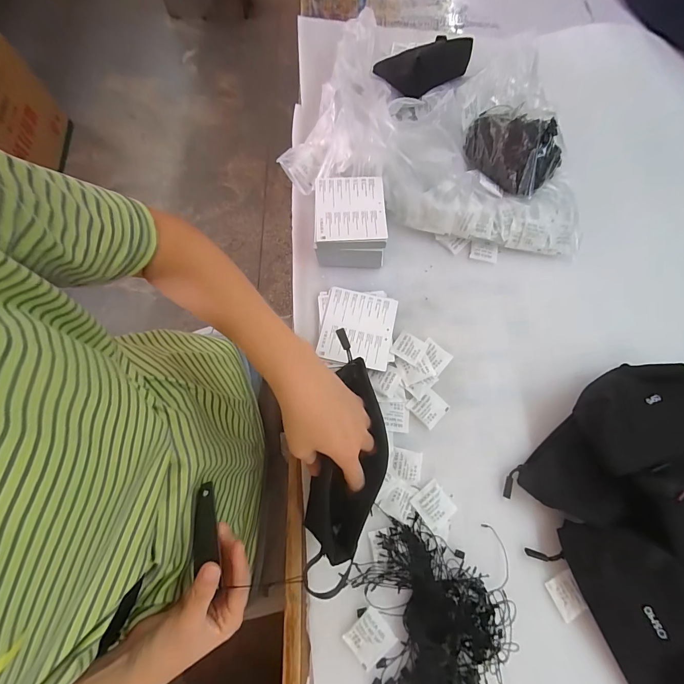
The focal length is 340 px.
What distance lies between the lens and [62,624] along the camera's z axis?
23.3 cm

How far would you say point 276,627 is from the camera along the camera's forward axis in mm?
635

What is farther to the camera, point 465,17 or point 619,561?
point 465,17

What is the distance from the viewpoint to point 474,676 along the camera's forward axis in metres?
0.34

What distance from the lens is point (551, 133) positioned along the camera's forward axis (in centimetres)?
44.3

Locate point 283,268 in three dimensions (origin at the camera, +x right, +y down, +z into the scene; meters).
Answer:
(-0.236, -0.305, 1.385)

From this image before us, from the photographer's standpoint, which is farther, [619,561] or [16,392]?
[619,561]

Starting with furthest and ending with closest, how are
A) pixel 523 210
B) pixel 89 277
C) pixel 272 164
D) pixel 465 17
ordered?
pixel 272 164, pixel 465 17, pixel 523 210, pixel 89 277

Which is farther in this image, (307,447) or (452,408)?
(452,408)

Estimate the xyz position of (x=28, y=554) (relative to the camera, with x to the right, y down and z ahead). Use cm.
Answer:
(-17.7, 12.0, 20.4)

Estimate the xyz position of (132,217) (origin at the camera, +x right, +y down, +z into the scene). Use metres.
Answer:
(-0.177, -0.107, 0.293)

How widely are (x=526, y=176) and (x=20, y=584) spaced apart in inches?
24.66

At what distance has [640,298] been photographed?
1.564ft

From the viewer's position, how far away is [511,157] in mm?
466

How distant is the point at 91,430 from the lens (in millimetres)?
236

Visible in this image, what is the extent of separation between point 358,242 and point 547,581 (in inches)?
17.21

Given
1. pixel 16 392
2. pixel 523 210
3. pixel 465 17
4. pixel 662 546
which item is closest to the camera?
pixel 16 392

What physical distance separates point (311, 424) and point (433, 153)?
0.38 meters

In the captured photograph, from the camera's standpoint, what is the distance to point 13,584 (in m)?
0.20

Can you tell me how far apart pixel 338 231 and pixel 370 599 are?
0.41 m

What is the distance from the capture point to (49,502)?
0.21m

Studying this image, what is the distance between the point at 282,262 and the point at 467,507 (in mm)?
1202

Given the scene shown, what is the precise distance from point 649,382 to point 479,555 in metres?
0.28
